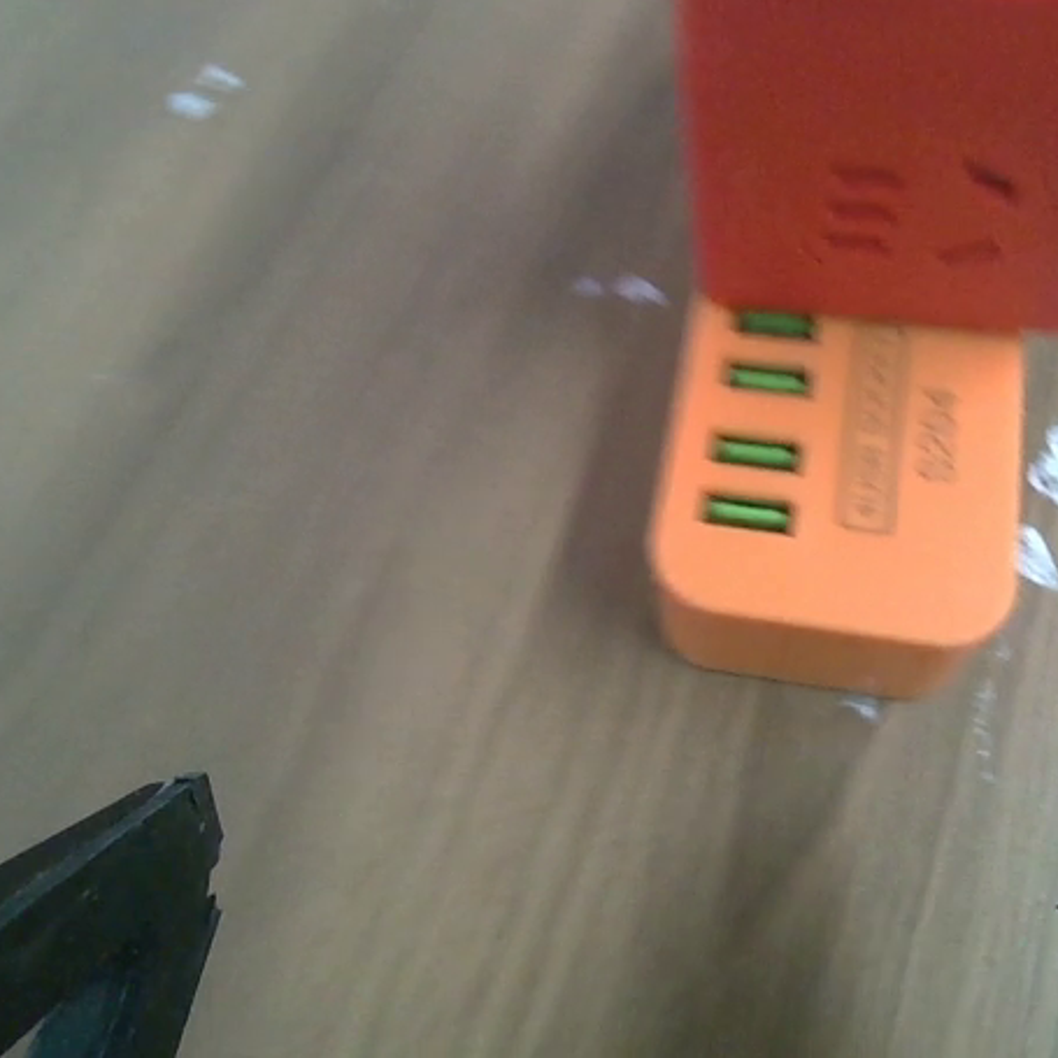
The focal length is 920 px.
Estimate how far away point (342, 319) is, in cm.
18.5
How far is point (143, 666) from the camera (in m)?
0.160
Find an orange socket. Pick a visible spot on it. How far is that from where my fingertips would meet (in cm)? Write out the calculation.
Where the fingertips would meet: at (640, 836), depth ≈ 9.5 cm
Orange socket: at (835, 540), depth ≈ 12.3 cm
Ahead = object depth - fingertip depth = 12.3 - 9.5 = 2.8 cm
Right of the fingertips ≈ 2.6 cm
Down from the fingertips ≈ -3.0 cm
Distance = √(ahead² + right² + down²) = √(2.8² + 2.6² + (-3.0)²) = 4.9 cm
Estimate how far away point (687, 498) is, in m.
0.126
